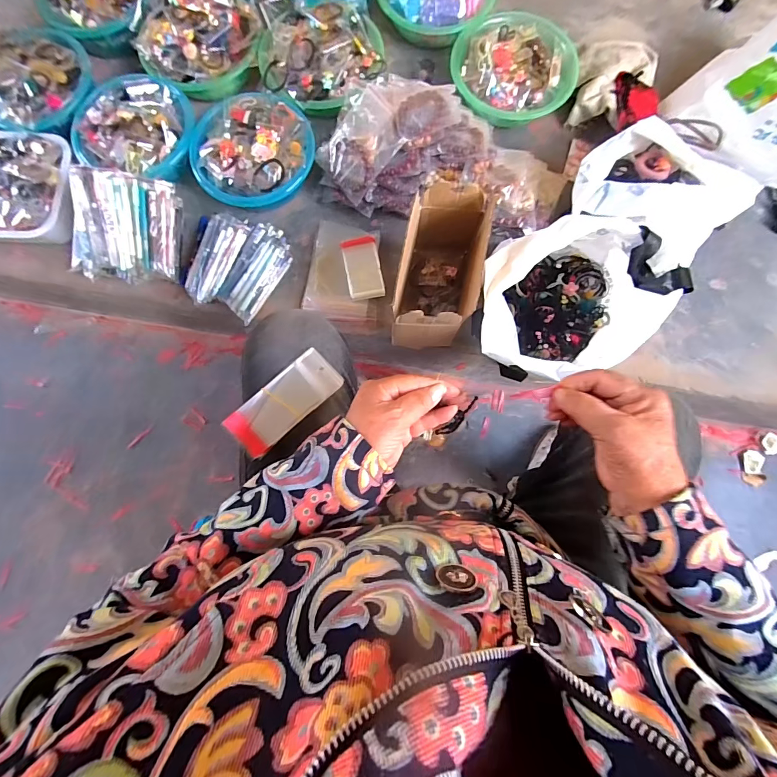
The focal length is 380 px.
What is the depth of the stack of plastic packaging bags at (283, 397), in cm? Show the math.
Edge pixels: (238, 443), (329, 363)
Physical span ≈ 12.9 cm
Apparent span = sqrt((329 - 238)^2 + (443 - 363)^2) = 121 px
Distance from the camera = focal length * physical span / apparent span = 380 * 12.9 / 121 = 40.5 cm
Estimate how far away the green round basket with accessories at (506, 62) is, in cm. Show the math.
Edge pixels: (449, 69), (579, 69)
Physical span ≈ 25.9 cm
Apparent span = 579 - 449 = 130 px
Distance from the camera = focal length * physical span / apparent span = 380 * 25.9 / 130 = 75.7 cm
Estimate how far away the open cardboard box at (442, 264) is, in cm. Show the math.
Edge pixels: (453, 182), (422, 348)
Physical span ≈ 27.9 cm
Apparent span = sqrt((453 - 422)^2 + (348 - 182)^2) = 169 px
Distance from the camera = focal length * physical span / apparent span = 380 * 27.9 / 169 = 62.7 cm
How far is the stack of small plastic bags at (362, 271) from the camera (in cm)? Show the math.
Edge pixels: (357, 237), (369, 299)
Physical span ≈ 11.9 cm
Apparent span = sqrt((369 - 357)^2 + (299 - 237)^2) = 63 px
Distance from the camera = focal length * physical span / apparent span = 380 * 11.9 / 63 = 71.8 cm
